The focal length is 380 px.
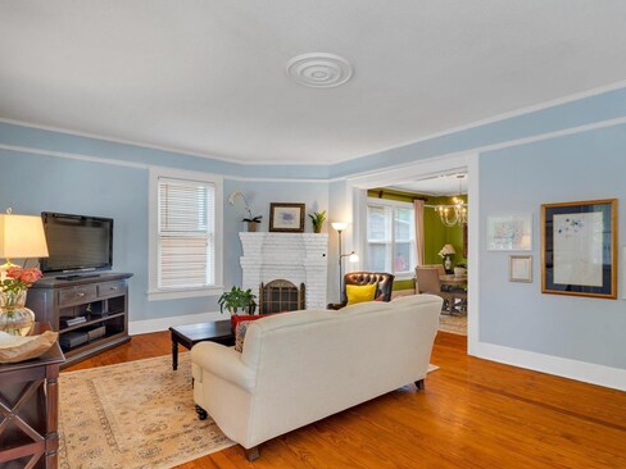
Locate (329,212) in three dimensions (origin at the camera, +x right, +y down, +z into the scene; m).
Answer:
(0.29, -0.37, 6.45)

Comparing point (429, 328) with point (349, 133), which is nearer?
point (429, 328)

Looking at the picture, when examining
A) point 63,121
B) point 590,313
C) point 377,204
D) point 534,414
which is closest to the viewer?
point 534,414

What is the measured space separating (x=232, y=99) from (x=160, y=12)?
4.54ft

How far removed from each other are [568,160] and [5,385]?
4387mm

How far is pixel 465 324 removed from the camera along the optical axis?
233 inches

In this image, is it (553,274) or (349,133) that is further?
(349,133)

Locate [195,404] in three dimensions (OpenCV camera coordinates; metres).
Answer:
(-0.90, 1.32, 2.99)

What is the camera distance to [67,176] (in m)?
4.99

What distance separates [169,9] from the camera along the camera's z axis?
95.4 inches

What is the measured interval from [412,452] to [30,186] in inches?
197

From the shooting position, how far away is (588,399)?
2990mm

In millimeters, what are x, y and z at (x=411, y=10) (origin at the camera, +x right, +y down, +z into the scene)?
(598, -1345, 2317)

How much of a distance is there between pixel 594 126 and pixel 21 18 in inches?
177

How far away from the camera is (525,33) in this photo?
8.27 ft

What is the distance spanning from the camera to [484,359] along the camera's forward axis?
410cm

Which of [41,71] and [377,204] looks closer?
[41,71]

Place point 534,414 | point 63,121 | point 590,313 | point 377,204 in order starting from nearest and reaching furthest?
point 534,414 < point 590,313 < point 63,121 < point 377,204

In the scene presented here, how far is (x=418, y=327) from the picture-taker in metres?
3.02

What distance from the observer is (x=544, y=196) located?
371 cm

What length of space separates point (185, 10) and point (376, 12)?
116 cm

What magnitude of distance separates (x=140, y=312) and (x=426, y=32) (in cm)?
495

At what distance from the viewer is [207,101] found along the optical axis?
3.92 m
